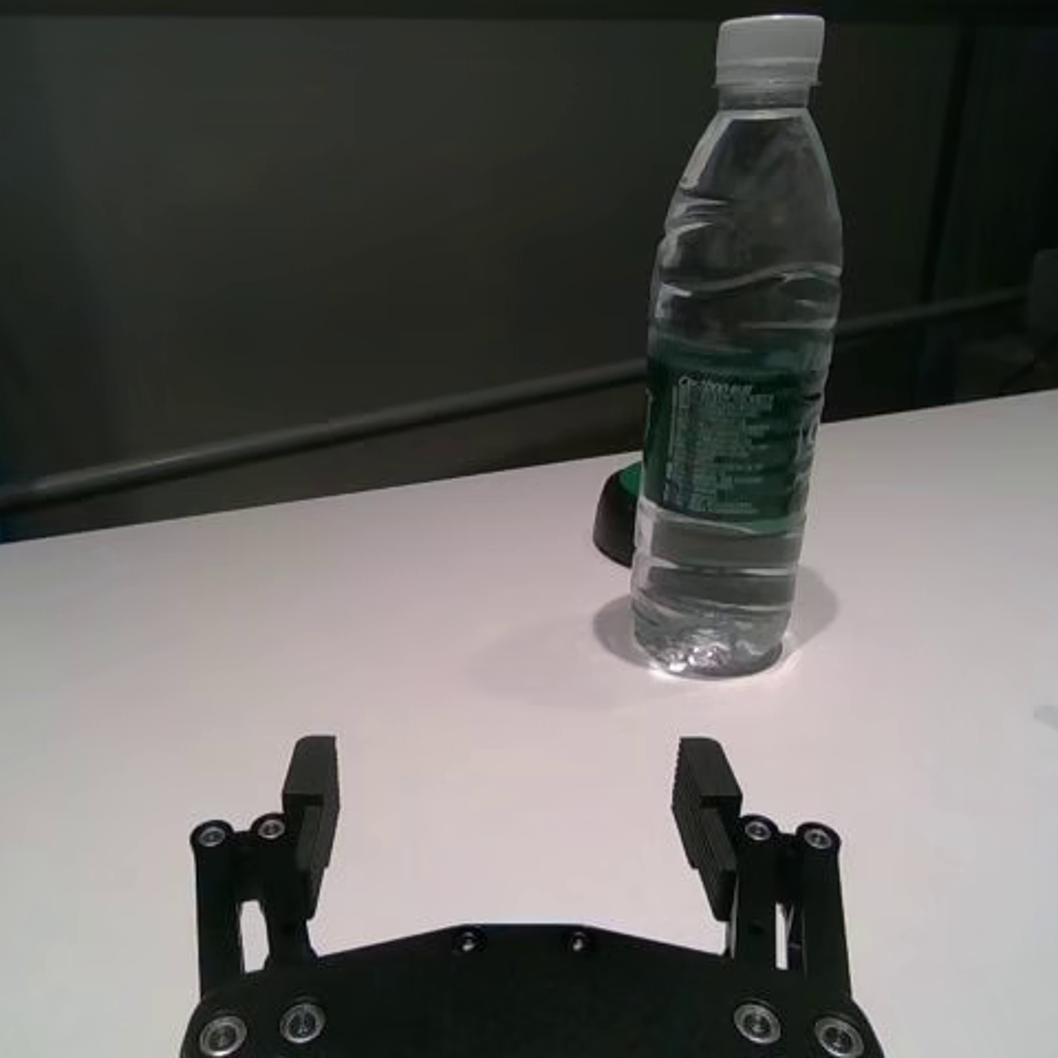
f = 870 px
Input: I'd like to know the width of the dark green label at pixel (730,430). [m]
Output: 0.057 metres
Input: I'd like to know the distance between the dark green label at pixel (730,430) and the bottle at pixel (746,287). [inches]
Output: 1.8 inches
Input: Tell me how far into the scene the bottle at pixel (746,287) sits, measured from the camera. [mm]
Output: 279 millimetres
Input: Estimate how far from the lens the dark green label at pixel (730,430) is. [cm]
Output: 29.2 centimetres
